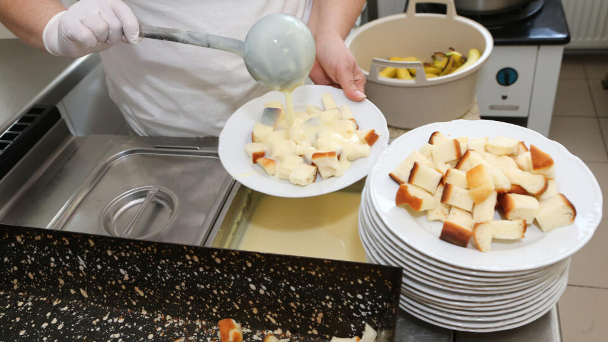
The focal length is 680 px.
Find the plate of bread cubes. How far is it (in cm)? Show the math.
Location: (484, 196)
Edges: (368, 177), (600, 213)
Span in pixels = sqrt((600 - 368)^2 + (213 - 177)^2) = 235 px
Physical span: about 24.1 cm
Distance from the camera = focal length * physical span / span in pixels = 680 * 24.1 / 235 = 69.7 cm
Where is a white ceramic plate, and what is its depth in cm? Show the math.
Location: (501, 253)
Edges: (368, 190), (600, 216)
Span in pixels = sqrt((600 - 368)^2 + (216 - 190)^2) = 233 px
Physical span: about 23.5 cm
Distance from the camera = focal length * physical span / span in pixels = 680 * 23.5 / 233 = 68.6 cm
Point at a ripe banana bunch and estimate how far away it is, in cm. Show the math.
Location: (434, 66)
Edges: (379, 74), (481, 55)
Span in pixels = sqrt((481 - 379)^2 + (74 - 55)^2) = 104 px
Physical span: about 17.9 cm
Distance from the camera = focal length * physical span / span in pixels = 680 * 17.9 / 104 = 117.0 cm
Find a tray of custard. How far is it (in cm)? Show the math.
Location: (291, 223)
Edges: (215, 223), (356, 226)
Span in pixels = sqrt((356 - 215)^2 + (226 - 223)^2) = 141 px
Physical span: about 18.4 cm
Distance from the camera = focal length * physical span / span in pixels = 680 * 18.4 / 141 = 88.7 cm
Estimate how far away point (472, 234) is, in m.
0.67
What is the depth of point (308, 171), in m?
0.83
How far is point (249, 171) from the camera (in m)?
0.86
